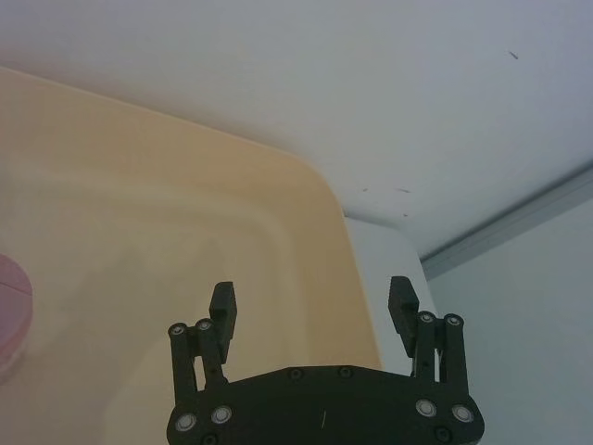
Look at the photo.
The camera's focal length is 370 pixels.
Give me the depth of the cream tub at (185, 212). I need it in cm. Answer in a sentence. Seen from the camera, the cream tub at (185, 212) lies at a depth of 28.6 cm.
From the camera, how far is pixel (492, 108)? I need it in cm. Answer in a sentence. Pixel (492, 108) sits 30.5 cm from the camera.
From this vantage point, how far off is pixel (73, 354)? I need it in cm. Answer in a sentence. Looking through the camera, pixel (73, 354) is about 20.2 cm away.
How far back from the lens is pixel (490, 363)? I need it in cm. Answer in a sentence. Measured from the camera, pixel (490, 363) is 45.0 cm away.
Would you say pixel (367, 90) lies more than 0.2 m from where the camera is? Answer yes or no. yes
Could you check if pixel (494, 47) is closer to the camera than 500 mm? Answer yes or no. yes
